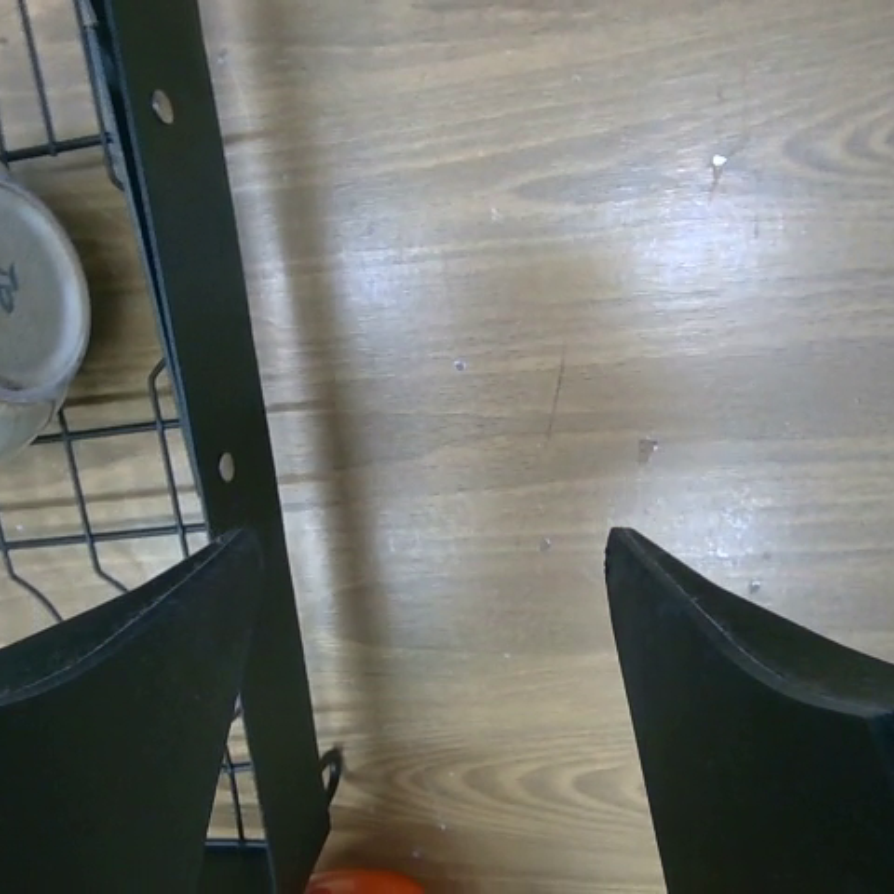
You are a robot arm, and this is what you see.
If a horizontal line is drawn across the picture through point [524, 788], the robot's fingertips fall above it.
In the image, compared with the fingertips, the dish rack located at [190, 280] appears higher.
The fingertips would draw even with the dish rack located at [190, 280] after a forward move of 0.074 m.
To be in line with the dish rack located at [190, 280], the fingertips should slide 0.063 m to the left.
